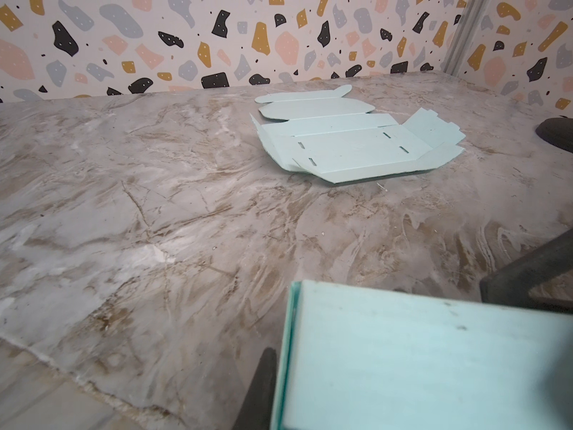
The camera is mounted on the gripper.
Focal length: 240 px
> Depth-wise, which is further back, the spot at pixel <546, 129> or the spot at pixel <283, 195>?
The farther one is the spot at pixel <546, 129>.
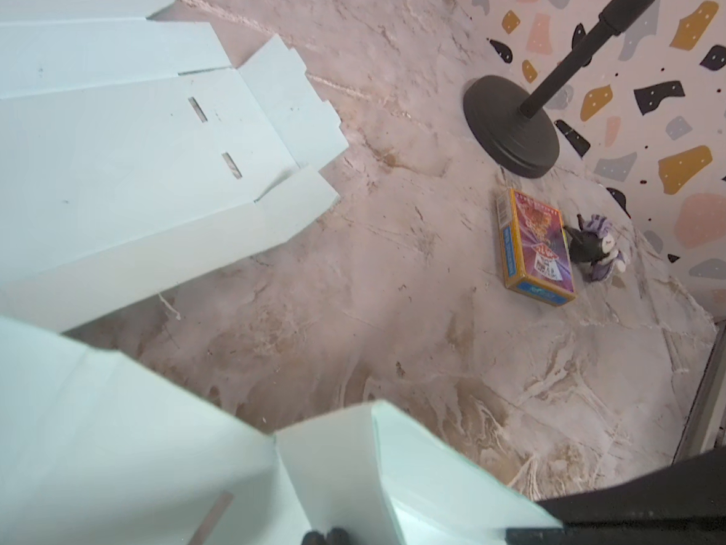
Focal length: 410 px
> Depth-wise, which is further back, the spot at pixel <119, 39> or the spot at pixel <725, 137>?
The farther one is the spot at pixel <725, 137>.
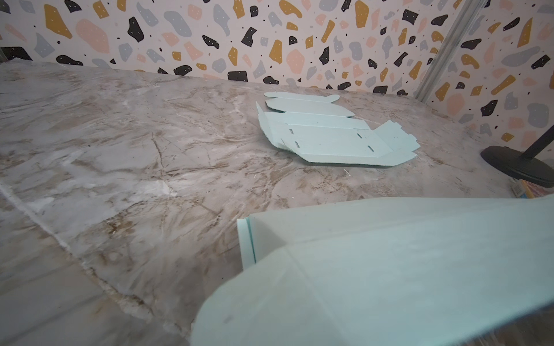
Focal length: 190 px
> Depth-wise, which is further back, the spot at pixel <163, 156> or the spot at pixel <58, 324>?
The farther one is the spot at pixel <163, 156>.
